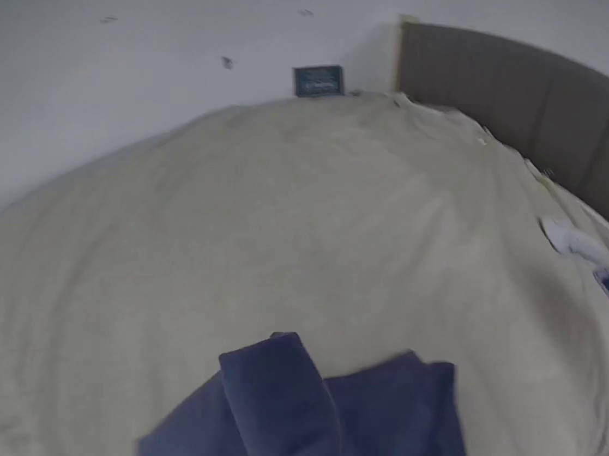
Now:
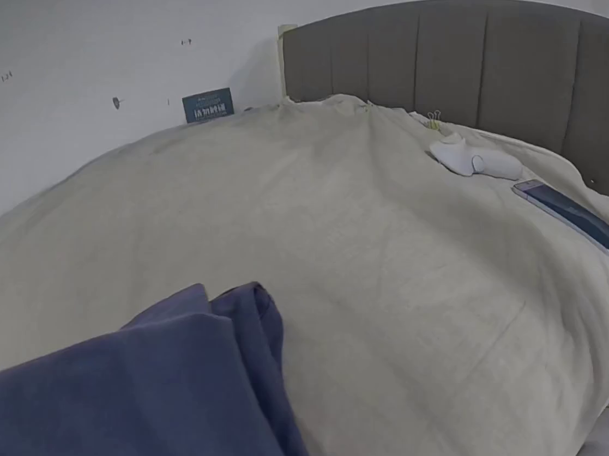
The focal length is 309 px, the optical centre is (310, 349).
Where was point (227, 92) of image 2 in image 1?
[339, 70]
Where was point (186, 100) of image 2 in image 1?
[297, 71]
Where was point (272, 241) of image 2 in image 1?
[439, 307]
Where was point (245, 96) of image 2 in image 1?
[356, 77]
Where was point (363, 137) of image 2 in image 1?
[491, 190]
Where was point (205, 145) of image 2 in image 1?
[342, 149]
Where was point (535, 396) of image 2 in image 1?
[567, 450]
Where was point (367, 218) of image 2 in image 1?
[499, 298]
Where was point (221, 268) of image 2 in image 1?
[407, 324]
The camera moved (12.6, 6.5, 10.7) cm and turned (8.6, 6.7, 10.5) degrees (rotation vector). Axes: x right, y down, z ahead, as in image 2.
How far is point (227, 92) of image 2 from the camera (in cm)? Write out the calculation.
Match in image 1: (339, 70)
Lens distortion: too large to triangulate
Depth ≈ 82.9 cm
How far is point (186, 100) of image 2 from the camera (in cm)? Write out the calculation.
Match in image 1: (297, 71)
Lens distortion: too large to triangulate
Depth ≈ 78.1 cm
